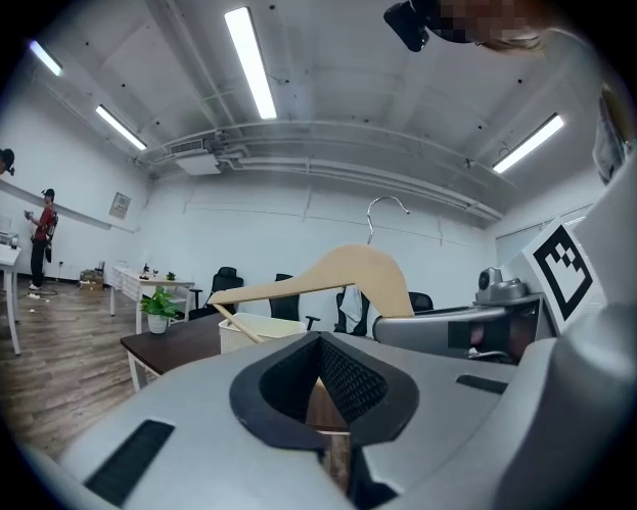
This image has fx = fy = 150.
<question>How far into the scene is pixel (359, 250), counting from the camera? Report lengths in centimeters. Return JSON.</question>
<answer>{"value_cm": 16.3}</answer>
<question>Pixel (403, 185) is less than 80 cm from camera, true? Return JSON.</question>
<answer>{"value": false}</answer>
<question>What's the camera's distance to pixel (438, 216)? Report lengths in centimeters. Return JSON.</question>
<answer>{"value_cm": 248.8}</answer>
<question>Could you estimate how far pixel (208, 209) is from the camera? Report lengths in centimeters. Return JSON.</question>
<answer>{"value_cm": 259.0}</answer>
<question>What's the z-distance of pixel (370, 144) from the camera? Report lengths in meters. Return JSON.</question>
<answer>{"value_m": 2.047}</answer>
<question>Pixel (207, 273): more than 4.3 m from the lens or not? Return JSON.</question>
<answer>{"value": false}</answer>
